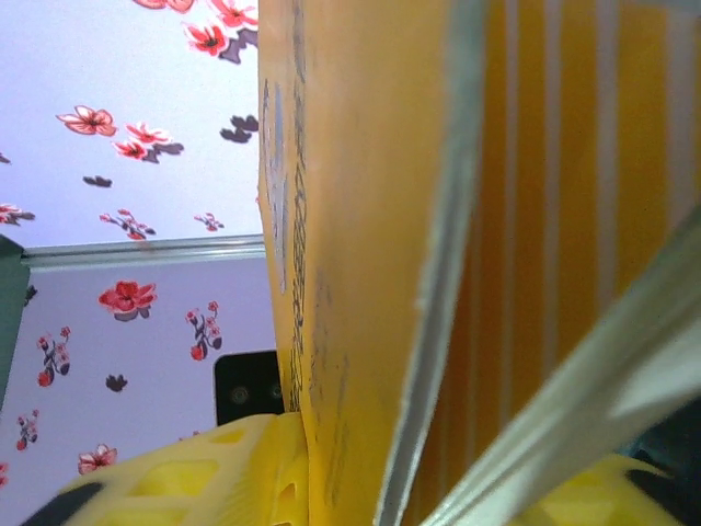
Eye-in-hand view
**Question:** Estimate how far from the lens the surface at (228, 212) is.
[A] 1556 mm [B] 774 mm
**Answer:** B

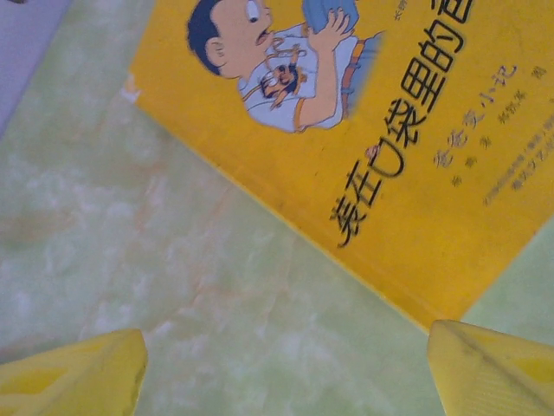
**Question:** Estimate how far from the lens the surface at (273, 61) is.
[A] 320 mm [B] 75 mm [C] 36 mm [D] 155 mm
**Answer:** D

